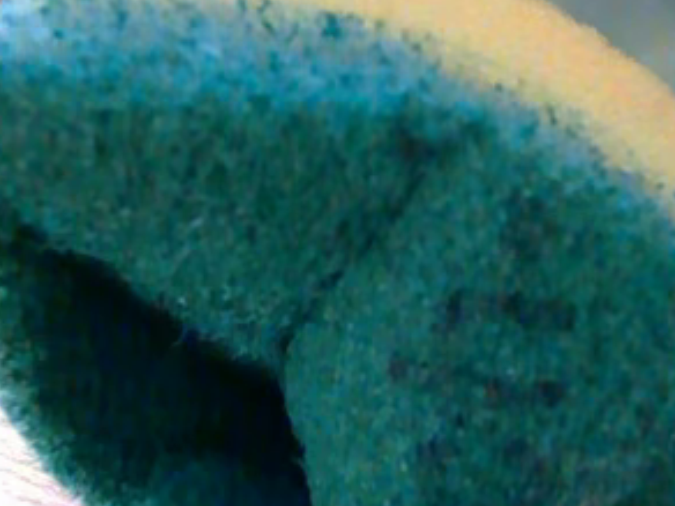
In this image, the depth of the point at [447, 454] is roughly 6.5 centimetres.
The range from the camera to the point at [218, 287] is 6.7 centimetres.
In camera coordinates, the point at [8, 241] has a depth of 6.5 centimetres.
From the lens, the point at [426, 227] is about 5.7 centimetres away.
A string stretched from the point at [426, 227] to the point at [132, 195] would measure 2.3 centimetres.
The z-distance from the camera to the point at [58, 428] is 7.5 centimetres.
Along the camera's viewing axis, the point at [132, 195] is 6.0 centimetres out.
